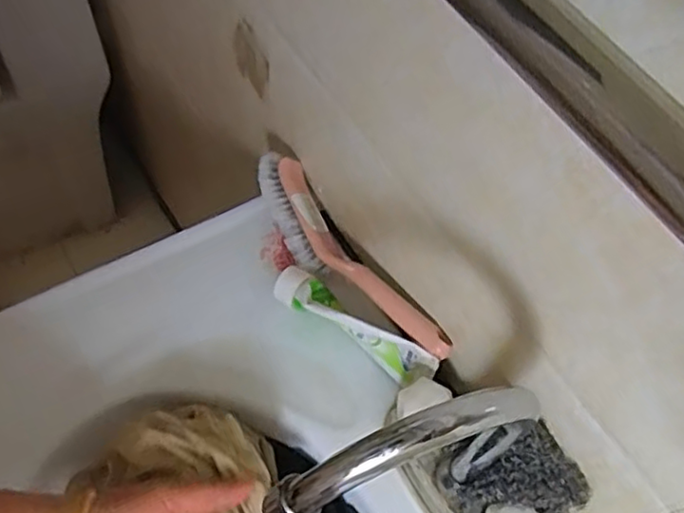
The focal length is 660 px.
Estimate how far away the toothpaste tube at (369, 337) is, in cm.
53.2
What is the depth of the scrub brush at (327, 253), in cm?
55.7
